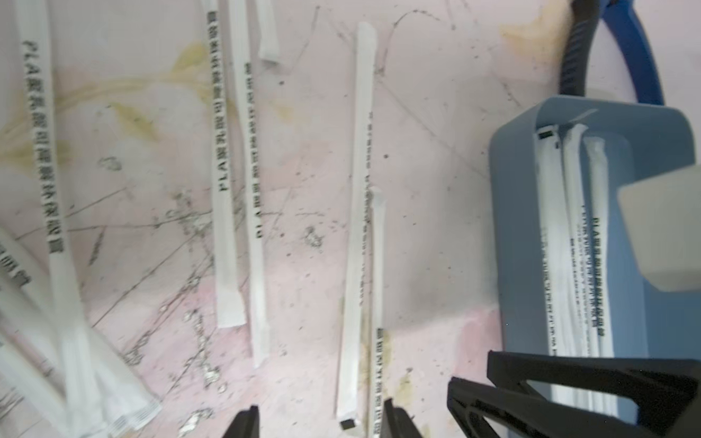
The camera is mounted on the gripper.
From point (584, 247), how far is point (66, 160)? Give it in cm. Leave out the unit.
35.9

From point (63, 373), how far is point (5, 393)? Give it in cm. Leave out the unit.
2.3

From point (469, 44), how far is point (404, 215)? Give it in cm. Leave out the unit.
13.5

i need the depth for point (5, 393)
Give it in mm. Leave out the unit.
143

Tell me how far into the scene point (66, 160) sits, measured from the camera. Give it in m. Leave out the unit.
0.160

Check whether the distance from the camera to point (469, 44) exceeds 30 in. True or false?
False.

